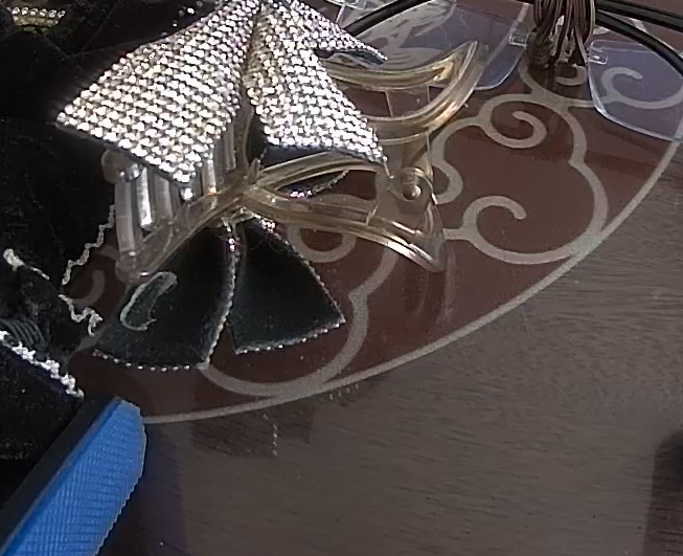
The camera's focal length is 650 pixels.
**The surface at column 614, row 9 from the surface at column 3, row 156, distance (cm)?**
roughly 15.6 cm

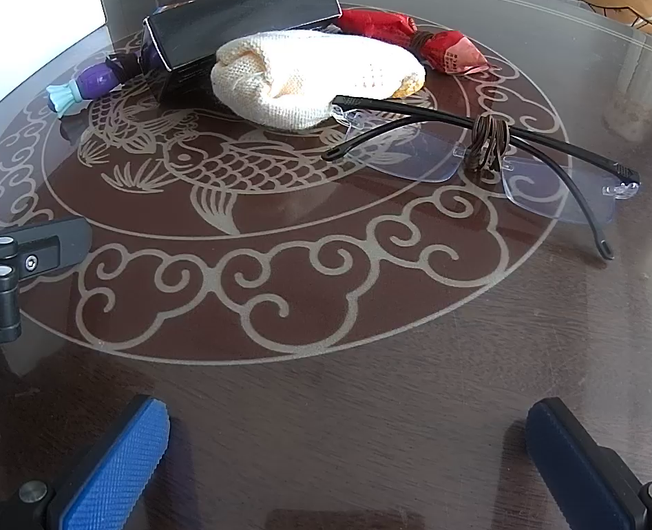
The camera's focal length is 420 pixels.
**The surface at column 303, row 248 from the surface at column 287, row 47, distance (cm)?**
roughly 9.3 cm

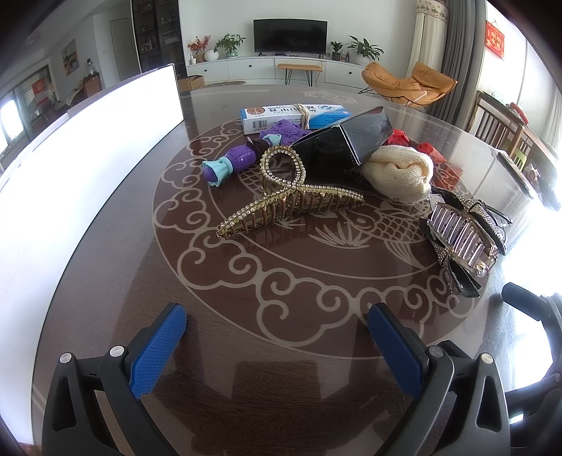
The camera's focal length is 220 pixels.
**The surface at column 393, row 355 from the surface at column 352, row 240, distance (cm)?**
roughly 8.1 cm

